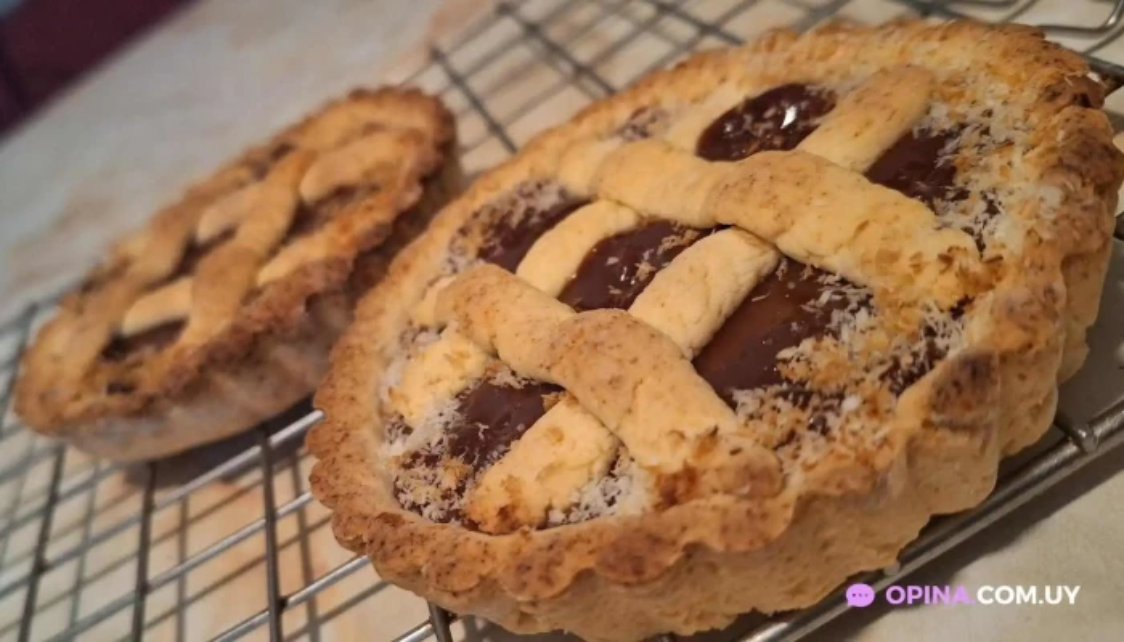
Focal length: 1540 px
Prompt: Work out which of the smaller lattice tart at (241,281) and the point at (1010,528) is closer to the camera.
Response: It's the point at (1010,528).

Prompt: What distance separates the point at (800,543) from the camera?
Response: Roughly 22 cm.

Prompt: depth from camera for the point at (487,247)
Response: It's about 31 cm away.

Prompt: What's the spatial distance between the smaller lattice tart at (241,281) and the point at (487,247)?
Response: My estimate is 6 cm.

Prompt: How far into the scene is the point at (819,73), counting from the camera?
Response: The camera is 29 cm from the point at (819,73).

Prompt: Find the real distance, not the image one, between the point at (819,73) and the point at (800,543).
Response: 11 cm

